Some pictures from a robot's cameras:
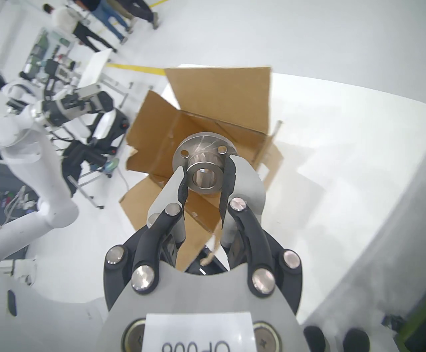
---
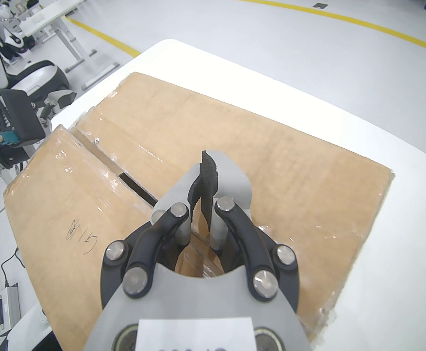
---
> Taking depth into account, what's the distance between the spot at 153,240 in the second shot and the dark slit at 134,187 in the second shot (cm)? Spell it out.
nine centimetres
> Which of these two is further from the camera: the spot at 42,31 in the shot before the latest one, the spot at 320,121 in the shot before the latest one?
the spot at 42,31 in the shot before the latest one
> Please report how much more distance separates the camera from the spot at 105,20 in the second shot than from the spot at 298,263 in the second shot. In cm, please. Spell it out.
two hundred thirty-one centimetres
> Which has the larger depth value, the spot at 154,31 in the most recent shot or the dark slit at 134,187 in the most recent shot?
the spot at 154,31 in the most recent shot
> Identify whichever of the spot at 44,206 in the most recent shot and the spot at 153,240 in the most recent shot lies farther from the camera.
the spot at 44,206 in the most recent shot
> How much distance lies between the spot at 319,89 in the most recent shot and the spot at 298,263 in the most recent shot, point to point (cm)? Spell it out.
one hundred thirty-seven centimetres
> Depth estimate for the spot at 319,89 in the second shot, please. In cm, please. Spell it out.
one hundred thirteen centimetres
